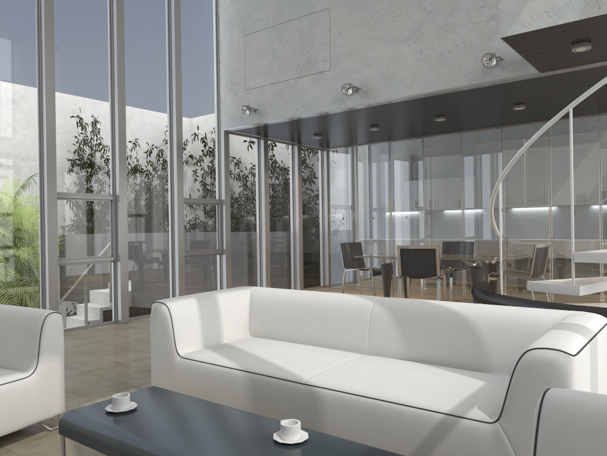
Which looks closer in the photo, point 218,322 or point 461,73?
point 218,322

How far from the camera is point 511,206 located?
8121 millimetres

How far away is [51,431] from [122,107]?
4570mm

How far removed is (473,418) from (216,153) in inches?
257

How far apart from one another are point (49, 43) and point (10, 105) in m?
0.85

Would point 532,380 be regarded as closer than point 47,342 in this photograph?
Yes

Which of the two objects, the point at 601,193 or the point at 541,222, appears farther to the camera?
the point at 541,222

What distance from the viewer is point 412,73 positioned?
242 inches

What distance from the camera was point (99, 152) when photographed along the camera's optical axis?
654 centimetres

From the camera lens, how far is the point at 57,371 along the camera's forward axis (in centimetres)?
310

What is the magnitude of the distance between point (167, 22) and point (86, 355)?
4.76 meters

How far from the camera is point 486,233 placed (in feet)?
27.5

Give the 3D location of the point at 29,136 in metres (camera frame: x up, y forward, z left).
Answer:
(1.02, 5.87, 3.06)

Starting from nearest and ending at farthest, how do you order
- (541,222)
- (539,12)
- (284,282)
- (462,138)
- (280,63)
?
(539,12) < (280,63) < (541,222) < (462,138) < (284,282)

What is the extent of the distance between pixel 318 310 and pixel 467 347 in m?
1.05

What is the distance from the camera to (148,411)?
2272 millimetres

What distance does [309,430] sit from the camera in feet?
6.69

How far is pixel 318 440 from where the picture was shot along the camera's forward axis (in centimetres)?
194

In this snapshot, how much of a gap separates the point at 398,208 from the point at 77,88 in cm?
550

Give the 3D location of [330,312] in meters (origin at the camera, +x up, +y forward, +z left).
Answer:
(-0.56, 3.50, -0.18)

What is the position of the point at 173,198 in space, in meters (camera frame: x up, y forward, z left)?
(0.41, 7.39, 1.82)

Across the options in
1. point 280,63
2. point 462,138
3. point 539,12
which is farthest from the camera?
point 462,138

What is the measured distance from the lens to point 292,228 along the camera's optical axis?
9.56 meters
